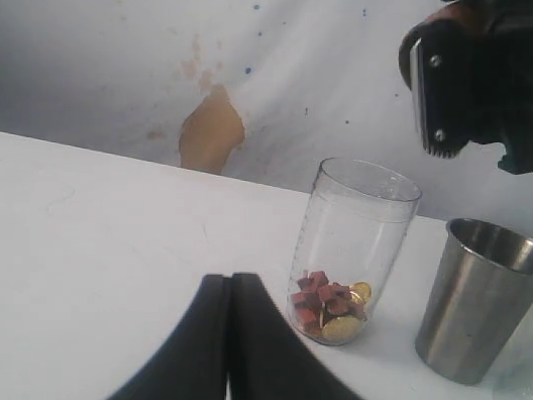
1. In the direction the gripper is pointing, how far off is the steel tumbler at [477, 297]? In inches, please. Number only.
9.3
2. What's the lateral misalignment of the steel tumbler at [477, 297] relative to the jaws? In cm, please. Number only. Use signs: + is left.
-20.1
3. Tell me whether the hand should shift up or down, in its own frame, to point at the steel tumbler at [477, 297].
down
